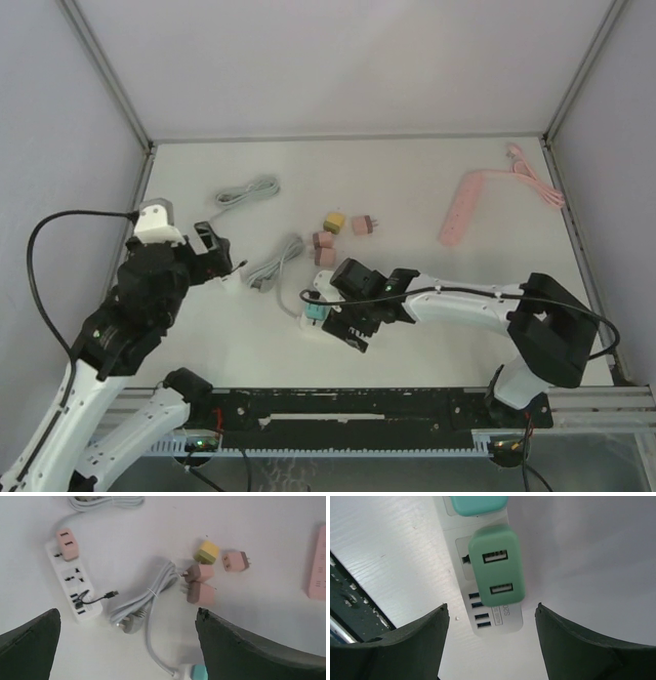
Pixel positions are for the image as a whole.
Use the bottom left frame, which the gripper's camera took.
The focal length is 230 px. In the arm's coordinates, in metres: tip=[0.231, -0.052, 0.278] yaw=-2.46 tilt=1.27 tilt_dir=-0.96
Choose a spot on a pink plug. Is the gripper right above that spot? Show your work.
Pink plug: pixel (67, 543)
Going straight down, the gripper lands at: (97, 653)
Error right in the image ≈ -0.062 m
Error up in the image ≈ 0.163 m
Image right, in the arm's axes = (cos(yaw), sin(yaw)) = (cos(-2.46), sin(-2.46)) = (-0.777, -0.630)
Image up, in the arm's axes = (-sin(yaw), cos(yaw)) = (0.630, -0.777)
Move = error right × image right + error up × image up = -0.062 × (-0.777, -0.630) + 0.163 × (0.630, -0.777) = (0.151, -0.088) m
New position = tip + move = (0.231, -0.052) + (0.151, -0.088) = (0.382, -0.140) m
Length of the move = √(0.151² + (-0.088)²) = 0.175 m
Lined up (within 0.02 m)? 0.175 ≥ 0.02, so no
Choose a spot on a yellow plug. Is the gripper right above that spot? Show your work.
Yellow plug: pixel (205, 552)
Going straight down, the gripper lands at: (97, 653)
Error right in the image ≈ 0.218 m
Error up in the image ≈ 0.207 m
Image right, in the arm's axes = (cos(yaw), sin(yaw)) = (cos(-2.46), sin(-2.46)) = (-0.777, -0.630)
Image up, in the arm's axes = (-sin(yaw), cos(yaw)) = (0.630, -0.777)
Move = error right × image right + error up × image up = 0.218 × (-0.777, -0.630) + 0.207 × (0.630, -0.777) = (-0.039, -0.298) m
New position = tip + move = (0.231, -0.052) + (-0.039, -0.298) = (0.192, -0.350) m
Length of the move = √((-0.039)² + (-0.298)²) = 0.301 m
Lined up (within 0.02 m)? 0.301 ≥ 0.02, so no
